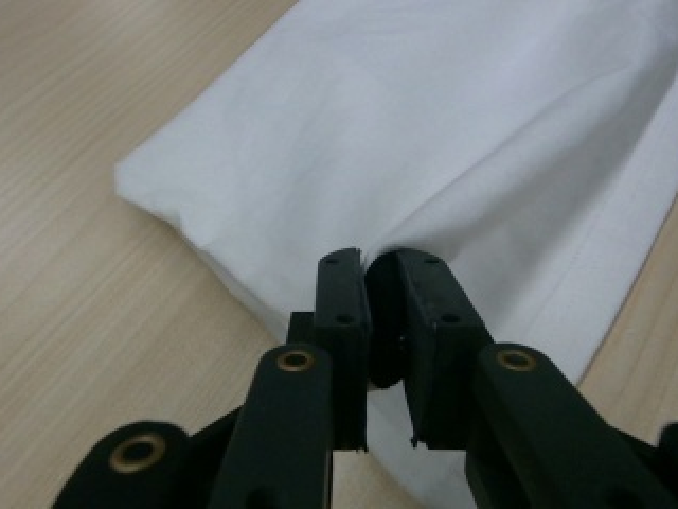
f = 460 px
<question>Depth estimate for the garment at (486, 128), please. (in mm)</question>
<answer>180 mm.</answer>
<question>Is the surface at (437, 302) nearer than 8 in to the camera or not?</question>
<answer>Yes.</answer>
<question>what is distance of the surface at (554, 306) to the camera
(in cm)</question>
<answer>14.0 cm.</answer>
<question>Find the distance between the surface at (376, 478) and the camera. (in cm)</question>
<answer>10.4 cm.</answer>
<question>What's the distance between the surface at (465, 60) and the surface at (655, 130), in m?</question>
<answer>0.081 m.</answer>
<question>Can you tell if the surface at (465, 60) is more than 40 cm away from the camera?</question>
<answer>No.</answer>
